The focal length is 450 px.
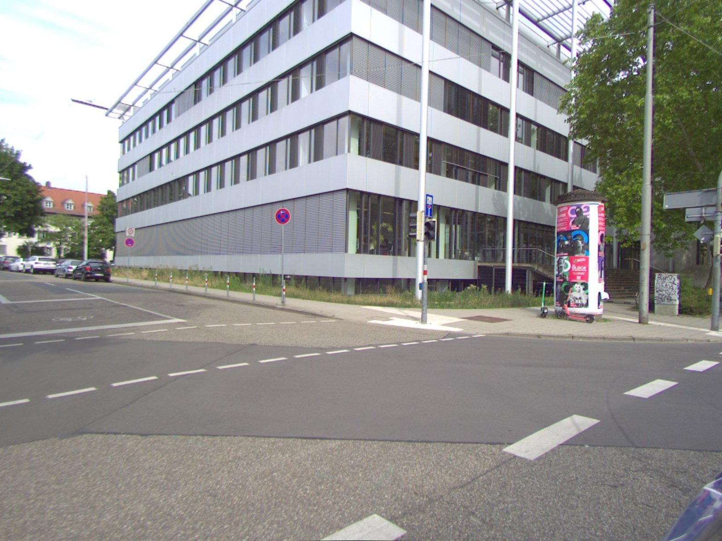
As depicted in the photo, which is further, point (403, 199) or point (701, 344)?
point (403, 199)

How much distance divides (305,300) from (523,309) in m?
8.56

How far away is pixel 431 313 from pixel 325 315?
3497 millimetres

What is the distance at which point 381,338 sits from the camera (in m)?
9.57

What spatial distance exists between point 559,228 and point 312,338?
10.4m

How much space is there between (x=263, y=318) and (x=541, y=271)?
20.1m

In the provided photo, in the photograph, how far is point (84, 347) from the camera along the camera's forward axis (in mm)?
7689

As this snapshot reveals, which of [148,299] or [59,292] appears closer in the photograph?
[148,299]

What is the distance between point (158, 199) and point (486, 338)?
42.3 metres

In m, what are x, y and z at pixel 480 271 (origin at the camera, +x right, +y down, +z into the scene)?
(7.97, 0.06, 29.82)

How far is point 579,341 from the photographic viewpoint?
1048 cm

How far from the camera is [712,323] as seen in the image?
15518 millimetres

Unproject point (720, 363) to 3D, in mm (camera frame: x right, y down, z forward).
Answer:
(6340, 1577, 7956)

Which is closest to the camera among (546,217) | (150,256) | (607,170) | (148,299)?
(148,299)

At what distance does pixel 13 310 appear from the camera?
1302 cm

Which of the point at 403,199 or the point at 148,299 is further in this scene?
the point at 403,199

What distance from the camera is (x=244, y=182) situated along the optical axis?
30.2 meters

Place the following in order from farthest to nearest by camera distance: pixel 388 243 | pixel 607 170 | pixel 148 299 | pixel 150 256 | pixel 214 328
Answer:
pixel 150 256
pixel 388 243
pixel 607 170
pixel 148 299
pixel 214 328

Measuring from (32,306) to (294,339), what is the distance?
10.3 m

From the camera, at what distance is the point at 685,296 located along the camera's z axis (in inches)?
739

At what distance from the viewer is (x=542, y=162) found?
113ft

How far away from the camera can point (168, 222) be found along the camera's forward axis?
42315mm

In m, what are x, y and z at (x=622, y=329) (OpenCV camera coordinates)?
(7.13, 1.56, 12.31)
